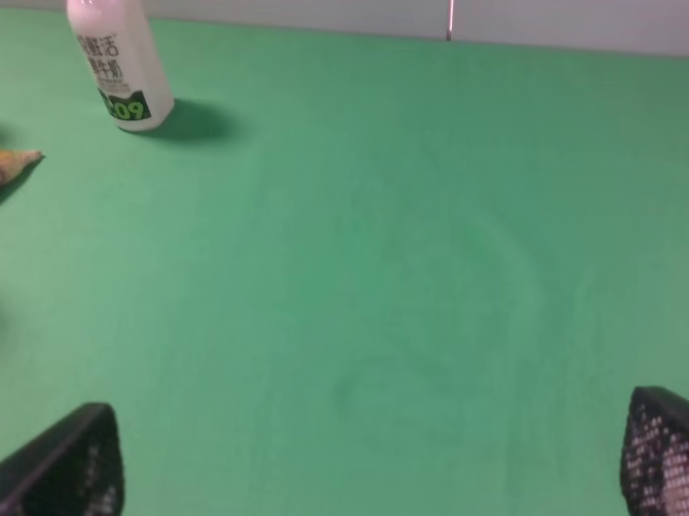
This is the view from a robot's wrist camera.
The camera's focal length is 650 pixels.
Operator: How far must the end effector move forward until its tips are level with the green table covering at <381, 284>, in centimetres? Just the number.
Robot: 31.8
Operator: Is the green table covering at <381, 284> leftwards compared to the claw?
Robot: no
